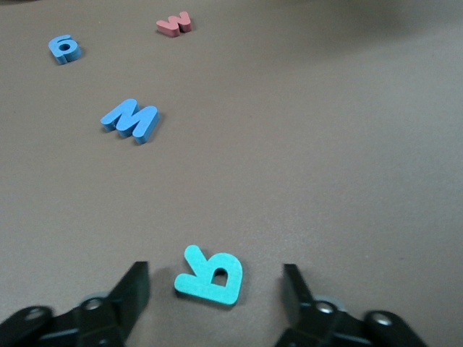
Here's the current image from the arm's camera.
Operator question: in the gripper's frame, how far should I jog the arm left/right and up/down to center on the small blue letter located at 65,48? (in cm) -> 15.0cm left, 17.5cm up
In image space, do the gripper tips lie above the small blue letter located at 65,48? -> no
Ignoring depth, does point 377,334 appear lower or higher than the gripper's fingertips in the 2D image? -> lower
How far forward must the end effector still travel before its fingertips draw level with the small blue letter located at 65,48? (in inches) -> 4.6in
